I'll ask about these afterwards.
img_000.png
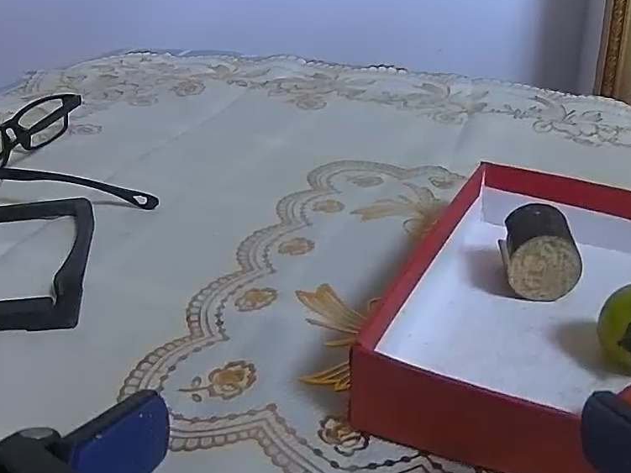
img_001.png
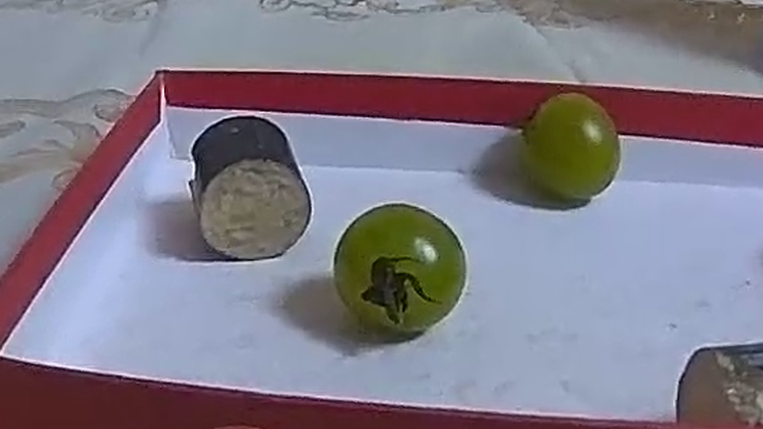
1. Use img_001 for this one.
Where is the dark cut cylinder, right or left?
left
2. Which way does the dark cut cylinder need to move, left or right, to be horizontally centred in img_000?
left
